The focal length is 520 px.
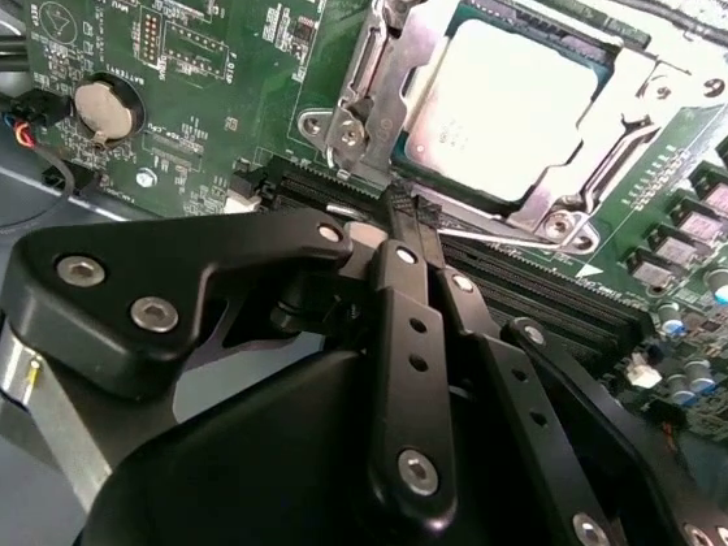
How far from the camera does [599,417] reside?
100 millimetres

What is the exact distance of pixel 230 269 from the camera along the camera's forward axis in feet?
0.290

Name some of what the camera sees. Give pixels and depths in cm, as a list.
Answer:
- cpu cover (384, 68): 13.8 cm

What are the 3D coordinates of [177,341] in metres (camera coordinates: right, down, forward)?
(-0.025, 0.009, 0.069)

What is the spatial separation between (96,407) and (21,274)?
0.020 meters

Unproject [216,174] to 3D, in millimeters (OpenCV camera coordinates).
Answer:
(-52, -34, 180)

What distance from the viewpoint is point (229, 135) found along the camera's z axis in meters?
0.168

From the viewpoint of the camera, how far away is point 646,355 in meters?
0.175

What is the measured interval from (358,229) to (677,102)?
3.47 inches

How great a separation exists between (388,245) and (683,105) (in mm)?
86

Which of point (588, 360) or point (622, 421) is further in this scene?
point (588, 360)

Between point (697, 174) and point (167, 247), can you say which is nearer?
point (167, 247)

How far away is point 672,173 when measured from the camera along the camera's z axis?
0.477ft

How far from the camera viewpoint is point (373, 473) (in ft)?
0.200

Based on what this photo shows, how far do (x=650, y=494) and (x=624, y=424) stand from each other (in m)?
0.017

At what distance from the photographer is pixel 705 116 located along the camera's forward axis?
0.134 metres

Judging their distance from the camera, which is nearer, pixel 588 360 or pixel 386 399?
pixel 386 399

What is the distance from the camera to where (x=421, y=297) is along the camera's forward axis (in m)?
0.110
